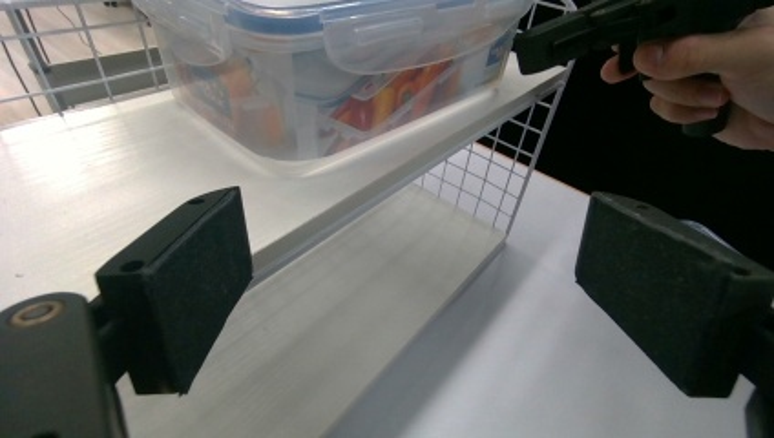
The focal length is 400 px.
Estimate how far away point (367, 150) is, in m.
0.194
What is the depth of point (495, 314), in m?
0.377
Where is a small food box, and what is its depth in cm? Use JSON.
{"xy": [307, 73], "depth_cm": 14.7}
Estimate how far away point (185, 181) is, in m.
0.170
